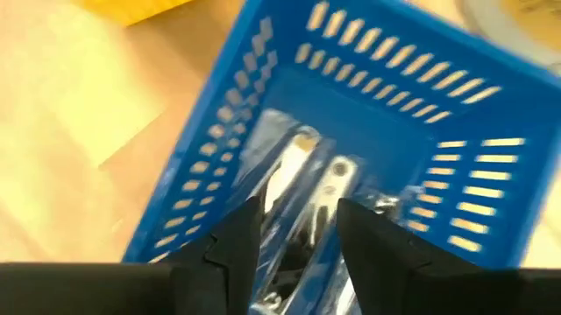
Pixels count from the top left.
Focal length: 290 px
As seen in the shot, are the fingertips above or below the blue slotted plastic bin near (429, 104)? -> below
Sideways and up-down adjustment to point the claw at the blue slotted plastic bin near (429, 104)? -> right by 5.7 centimeters, up by 3.4 centimeters
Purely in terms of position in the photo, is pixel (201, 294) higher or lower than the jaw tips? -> lower
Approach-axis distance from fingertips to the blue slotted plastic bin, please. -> ~3.1 centimeters
